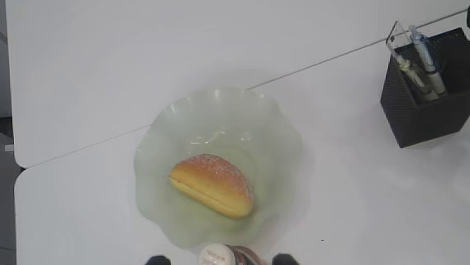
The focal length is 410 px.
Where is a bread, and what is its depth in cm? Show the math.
Position in the image: (210, 180)
Edge pixels: (180, 162), (252, 204)
Span in the image = √((252 − 180)² + (204 − 162)²) = 83 px
Actual span ≈ 10.5 cm
Depth = focal length × actual span ÷ span in the image = 410 × 10.5 ÷ 83 = 51.9 cm
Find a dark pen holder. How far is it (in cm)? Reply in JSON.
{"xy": [418, 122], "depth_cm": 43.9}
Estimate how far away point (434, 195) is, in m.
0.475
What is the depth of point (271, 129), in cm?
52.4
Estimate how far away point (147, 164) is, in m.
0.538
